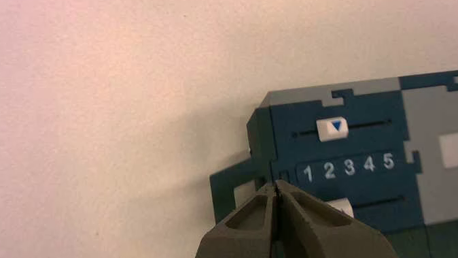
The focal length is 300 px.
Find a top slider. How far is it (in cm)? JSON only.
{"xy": [331, 129], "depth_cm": 19.2}
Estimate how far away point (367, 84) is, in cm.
21.3
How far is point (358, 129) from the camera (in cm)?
20.9
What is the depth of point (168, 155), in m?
0.278
